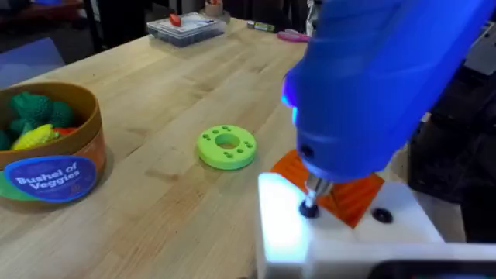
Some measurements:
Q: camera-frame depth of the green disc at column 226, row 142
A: 44.0 centimeters
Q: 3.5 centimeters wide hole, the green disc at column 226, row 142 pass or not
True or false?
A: False
